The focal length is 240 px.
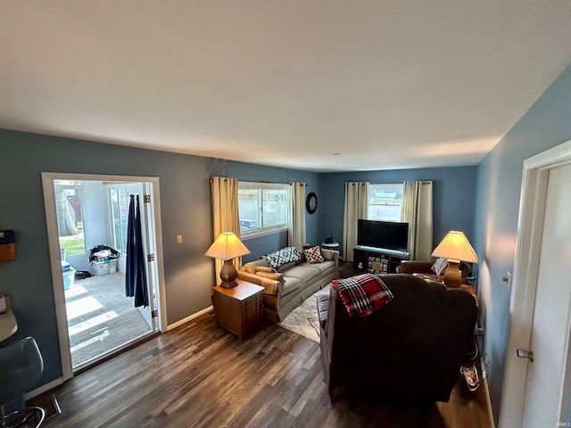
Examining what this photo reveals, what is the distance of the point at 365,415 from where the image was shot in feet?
6.70

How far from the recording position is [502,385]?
166 cm

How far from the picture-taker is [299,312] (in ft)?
12.3

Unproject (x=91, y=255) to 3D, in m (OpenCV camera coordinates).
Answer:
(-4.31, 0.92, 5.37)

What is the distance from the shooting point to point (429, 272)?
13.7 feet

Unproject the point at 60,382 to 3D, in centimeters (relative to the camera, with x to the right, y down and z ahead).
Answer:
(-223, 166, 238)

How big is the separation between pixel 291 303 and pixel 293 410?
1.72 m

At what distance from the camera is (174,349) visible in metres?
2.89

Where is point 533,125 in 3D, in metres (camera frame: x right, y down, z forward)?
(1.53, -0.55, 1.49)

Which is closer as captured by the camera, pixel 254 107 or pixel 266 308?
pixel 254 107

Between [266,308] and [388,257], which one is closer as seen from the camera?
[266,308]

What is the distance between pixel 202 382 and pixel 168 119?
96.6 inches

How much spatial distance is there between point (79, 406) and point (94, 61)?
2.81 m

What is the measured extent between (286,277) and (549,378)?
3.18 metres

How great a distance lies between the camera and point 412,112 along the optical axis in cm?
163

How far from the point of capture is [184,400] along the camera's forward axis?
2.19 meters

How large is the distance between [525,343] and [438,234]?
4.07 m

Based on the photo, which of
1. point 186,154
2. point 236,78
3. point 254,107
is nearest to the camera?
point 236,78

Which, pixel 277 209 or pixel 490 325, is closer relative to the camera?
pixel 490 325

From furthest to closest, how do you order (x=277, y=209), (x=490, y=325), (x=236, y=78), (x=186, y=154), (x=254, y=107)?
1. (x=277, y=209)
2. (x=186, y=154)
3. (x=490, y=325)
4. (x=254, y=107)
5. (x=236, y=78)

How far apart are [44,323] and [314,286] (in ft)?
11.7

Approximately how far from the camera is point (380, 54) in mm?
954

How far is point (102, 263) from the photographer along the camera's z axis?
5.29m
